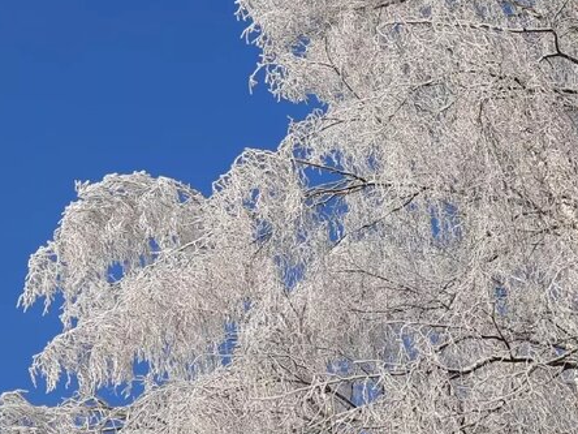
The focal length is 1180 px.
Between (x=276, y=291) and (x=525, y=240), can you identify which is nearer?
(x=525, y=240)

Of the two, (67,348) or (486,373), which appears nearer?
(486,373)

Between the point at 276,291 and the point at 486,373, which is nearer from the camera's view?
the point at 486,373

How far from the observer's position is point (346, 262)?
6.32 metres

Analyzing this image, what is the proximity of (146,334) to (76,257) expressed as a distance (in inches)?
52.6

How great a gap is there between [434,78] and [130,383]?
341cm

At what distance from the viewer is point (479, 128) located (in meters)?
4.44

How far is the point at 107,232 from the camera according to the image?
8.09 m

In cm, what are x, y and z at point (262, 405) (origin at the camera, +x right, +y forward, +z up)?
(-11, 499, -80)

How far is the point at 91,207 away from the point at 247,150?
209 centimetres

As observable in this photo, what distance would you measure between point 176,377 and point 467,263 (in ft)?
9.09

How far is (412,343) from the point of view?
14.8 ft

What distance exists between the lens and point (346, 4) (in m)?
7.01

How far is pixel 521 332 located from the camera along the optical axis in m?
4.24

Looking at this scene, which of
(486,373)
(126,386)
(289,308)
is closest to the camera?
(486,373)

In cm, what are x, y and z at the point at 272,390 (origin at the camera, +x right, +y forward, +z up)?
(-7, 526, -77)

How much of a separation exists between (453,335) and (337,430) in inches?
21.9

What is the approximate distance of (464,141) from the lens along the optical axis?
4534 mm

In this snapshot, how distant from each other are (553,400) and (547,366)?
0.12 meters

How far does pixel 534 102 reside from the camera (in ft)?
14.4

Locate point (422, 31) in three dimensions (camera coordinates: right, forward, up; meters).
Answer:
(0.58, 5.17, 0.81)

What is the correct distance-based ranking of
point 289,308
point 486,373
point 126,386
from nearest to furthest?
point 486,373
point 289,308
point 126,386

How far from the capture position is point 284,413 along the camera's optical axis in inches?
191
